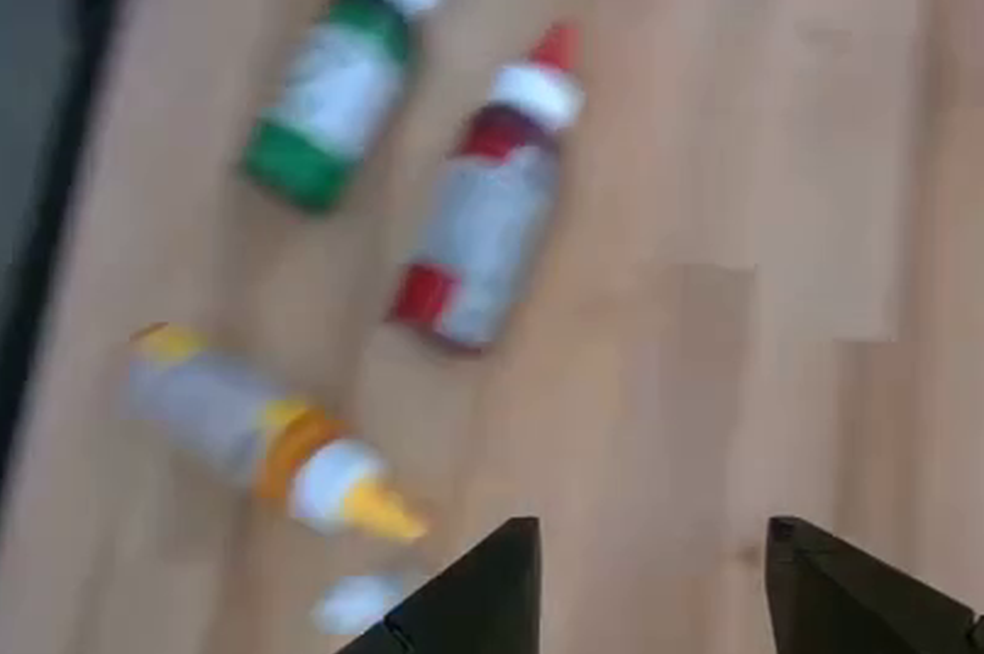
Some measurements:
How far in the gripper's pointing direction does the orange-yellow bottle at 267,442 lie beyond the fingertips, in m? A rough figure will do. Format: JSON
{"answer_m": 0.14}
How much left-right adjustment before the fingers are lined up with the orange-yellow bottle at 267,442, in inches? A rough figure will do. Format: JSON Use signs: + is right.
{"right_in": -5}
